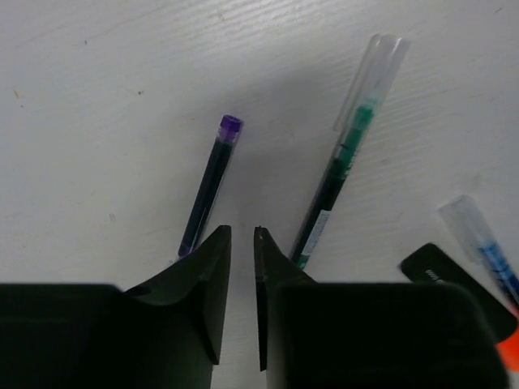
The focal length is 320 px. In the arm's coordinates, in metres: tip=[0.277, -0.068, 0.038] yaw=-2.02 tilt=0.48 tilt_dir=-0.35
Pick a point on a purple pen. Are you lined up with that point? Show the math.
Purple pen: at (209, 186)
Spot straight below the gripper: (246, 208)
Gap right in the image ~ -0.019 m
Gap up in the image ~ 0.014 m
Image right, in the arm's axes = (cos(yaw), sin(yaw)) = (cos(-2.02), sin(-2.02)) = (-0.434, -0.901)
Image up, in the arm's axes = (-sin(yaw), cos(yaw)) = (0.901, -0.434)
Move = gap right * image right + gap up * image up = -0.019 * (-0.434, -0.901) + 0.014 * (0.901, -0.434) = (0.021, 0.011) m
Goal = tip + move = (0.277, -0.068) + (0.021, 0.011) = (0.298, -0.057) m
Length of the move = sqrt(0.021**2 + 0.011**2) = 0.024 m
Lined up (within 0.02 m)? 0.024 >= 0.02, so no
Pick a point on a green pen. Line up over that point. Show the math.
Green pen: at (340, 170)
Spot straight below the gripper: (246, 208)
Gap right in the image ~ 0.047 m
Gap up in the image ~ 0.024 m
Image right, in the arm's axes = (cos(yaw), sin(yaw)) = (cos(-2.02), sin(-2.02)) = (-0.434, -0.901)
Image up, in the arm's axes = (-sin(yaw), cos(yaw)) = (0.901, -0.434)
Move = gap right * image right + gap up * image up = 0.047 * (-0.434, -0.901) + 0.024 * (0.901, -0.434) = (0.001, -0.053) m
Goal = tip + move = (0.277, -0.068) + (0.001, -0.053) = (0.278, -0.121) m
Length of the move = sqrt(0.001**2 + (-0.053)**2) = 0.053 m
Lined up already (within 0.02 m)? 0.053 >= 0.02, so no
